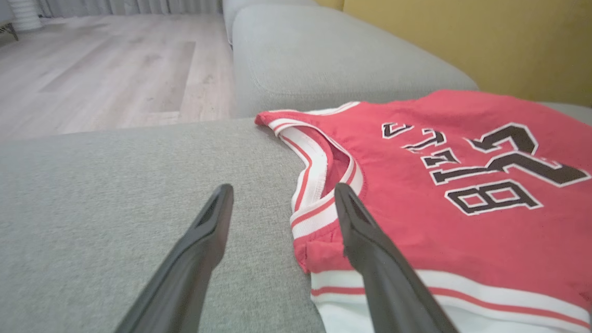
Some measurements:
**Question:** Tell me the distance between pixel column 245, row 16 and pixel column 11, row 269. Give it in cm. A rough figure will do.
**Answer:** 115 centimetres

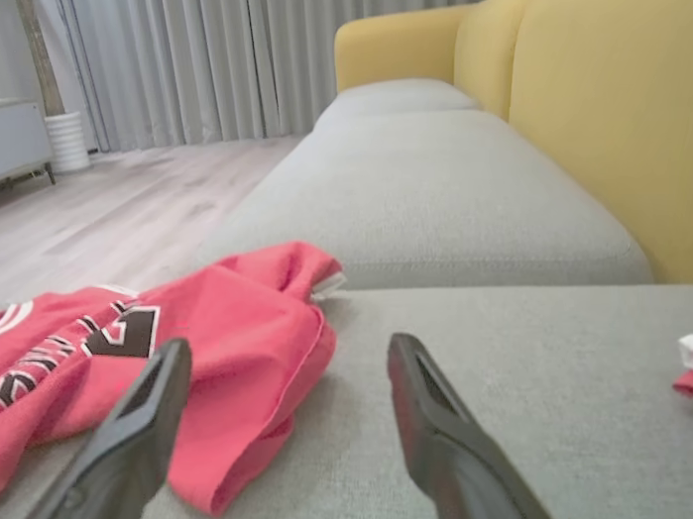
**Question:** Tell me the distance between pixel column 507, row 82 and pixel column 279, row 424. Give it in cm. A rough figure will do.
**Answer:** 153 centimetres

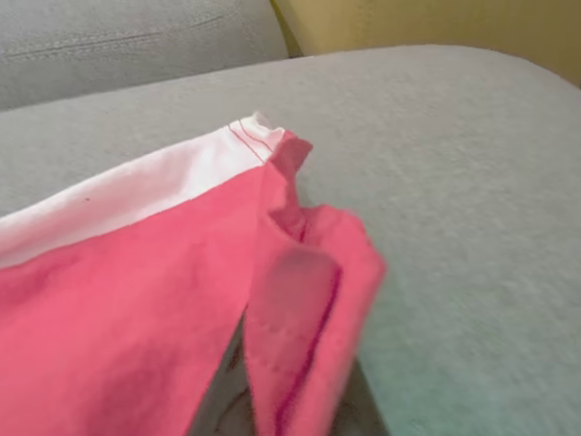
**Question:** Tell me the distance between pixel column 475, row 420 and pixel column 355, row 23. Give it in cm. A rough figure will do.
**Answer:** 37 centimetres

